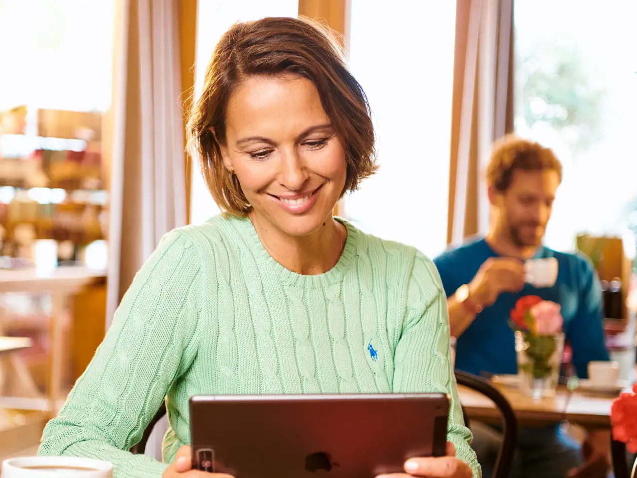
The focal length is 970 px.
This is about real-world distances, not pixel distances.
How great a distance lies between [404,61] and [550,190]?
0.57m

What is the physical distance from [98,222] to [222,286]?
5.21 m

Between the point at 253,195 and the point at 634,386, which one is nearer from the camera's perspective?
the point at 634,386

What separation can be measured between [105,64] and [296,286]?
554cm

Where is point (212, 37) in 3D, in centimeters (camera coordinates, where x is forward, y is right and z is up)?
(225, -25, 47)

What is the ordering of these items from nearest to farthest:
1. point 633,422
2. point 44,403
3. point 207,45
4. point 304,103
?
1. point 633,422
2. point 304,103
3. point 207,45
4. point 44,403

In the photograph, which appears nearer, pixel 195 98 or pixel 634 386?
pixel 634 386

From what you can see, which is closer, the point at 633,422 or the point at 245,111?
the point at 633,422

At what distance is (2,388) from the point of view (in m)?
4.86

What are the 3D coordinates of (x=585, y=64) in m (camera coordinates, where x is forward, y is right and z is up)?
(5.77, 1.58, 1.03)

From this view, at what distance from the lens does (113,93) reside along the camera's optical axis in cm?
261

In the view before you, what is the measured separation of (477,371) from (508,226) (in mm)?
438

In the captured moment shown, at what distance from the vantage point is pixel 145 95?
247 cm

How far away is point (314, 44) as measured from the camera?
4.43 ft

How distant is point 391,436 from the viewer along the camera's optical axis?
0.97 meters

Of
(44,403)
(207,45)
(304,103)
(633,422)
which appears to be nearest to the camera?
(633,422)

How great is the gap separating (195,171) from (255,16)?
914mm

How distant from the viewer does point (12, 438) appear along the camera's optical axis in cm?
453

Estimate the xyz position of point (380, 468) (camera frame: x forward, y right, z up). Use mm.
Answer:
(988, 63, -234)

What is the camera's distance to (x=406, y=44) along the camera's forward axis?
2695 mm

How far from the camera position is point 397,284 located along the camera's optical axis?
1.46 metres

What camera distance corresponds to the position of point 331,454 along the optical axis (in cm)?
96

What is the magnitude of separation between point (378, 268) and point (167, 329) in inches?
13.8
